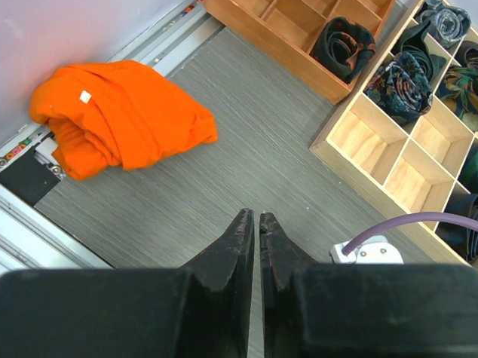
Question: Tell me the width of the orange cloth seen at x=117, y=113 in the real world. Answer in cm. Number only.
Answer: 17.7

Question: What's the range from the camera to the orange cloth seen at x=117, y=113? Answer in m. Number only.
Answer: 0.353

